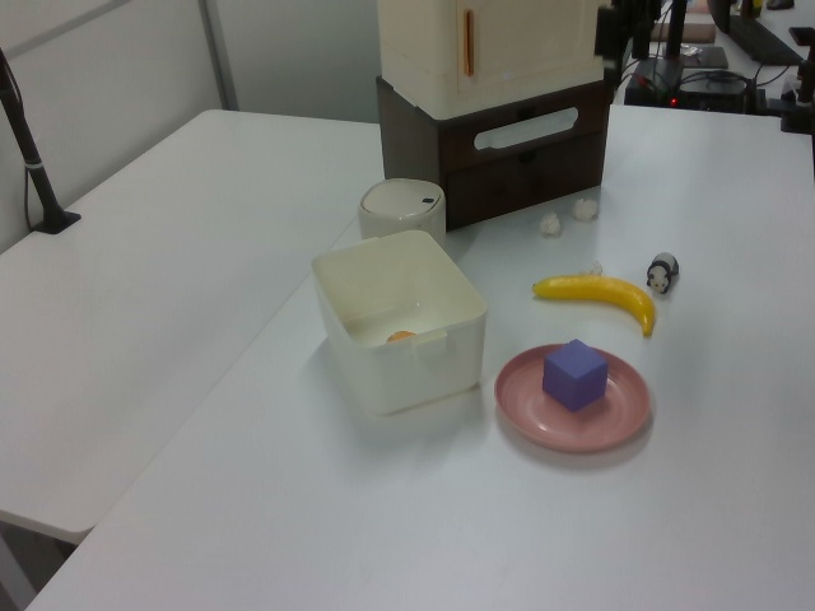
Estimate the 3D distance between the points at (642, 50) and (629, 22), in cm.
9.8
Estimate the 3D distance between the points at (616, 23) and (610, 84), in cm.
8.9
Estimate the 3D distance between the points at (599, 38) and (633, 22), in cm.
5.0
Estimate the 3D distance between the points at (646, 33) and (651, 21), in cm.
2.7
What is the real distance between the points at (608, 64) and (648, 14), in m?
0.088
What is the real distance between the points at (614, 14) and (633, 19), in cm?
4.4
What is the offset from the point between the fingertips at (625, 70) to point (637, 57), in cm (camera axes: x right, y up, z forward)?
2.3, 2.5, 2.7
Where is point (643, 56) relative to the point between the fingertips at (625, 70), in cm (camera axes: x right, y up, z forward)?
3.0, 2.5, 2.1
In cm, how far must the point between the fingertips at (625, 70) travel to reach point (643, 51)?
4.5
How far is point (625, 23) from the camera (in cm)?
95.6
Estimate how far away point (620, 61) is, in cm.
96.8
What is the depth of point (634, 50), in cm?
104.5
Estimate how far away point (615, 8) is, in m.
0.916
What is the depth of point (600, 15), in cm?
92.8
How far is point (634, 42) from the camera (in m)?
1.039
